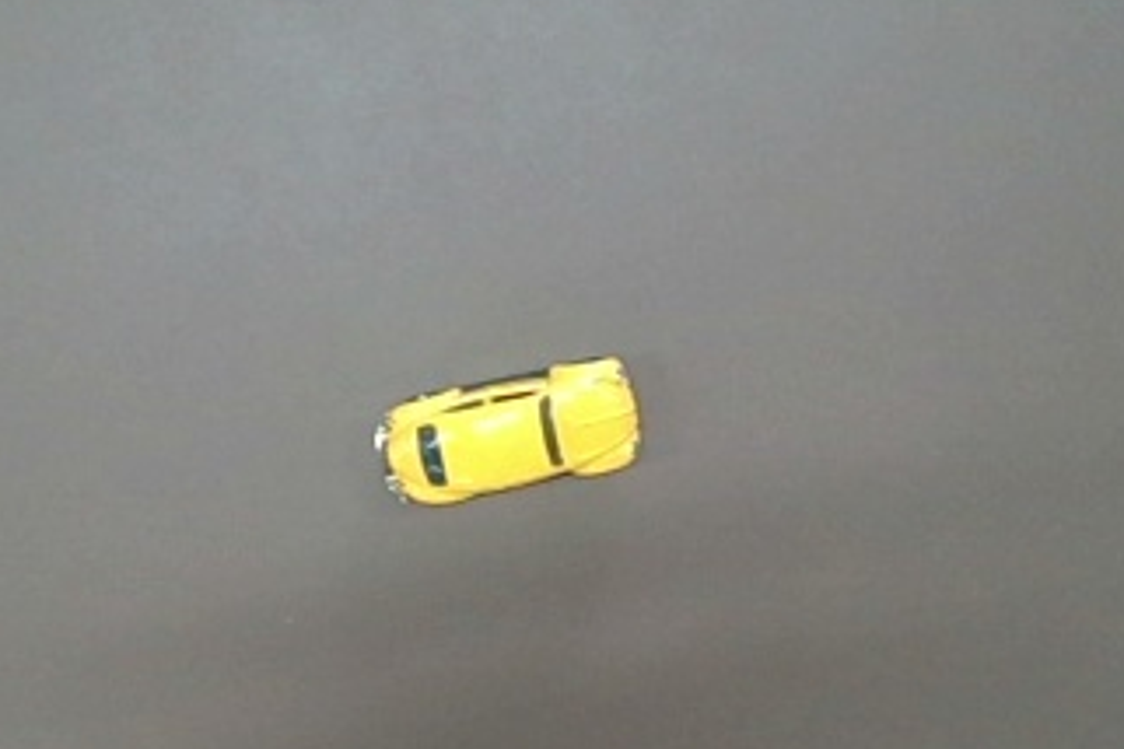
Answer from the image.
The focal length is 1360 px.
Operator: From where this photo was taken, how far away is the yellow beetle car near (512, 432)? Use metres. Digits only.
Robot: 0.550
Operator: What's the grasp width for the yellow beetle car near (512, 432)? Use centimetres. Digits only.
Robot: 4.3
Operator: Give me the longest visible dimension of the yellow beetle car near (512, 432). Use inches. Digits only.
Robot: 4.2
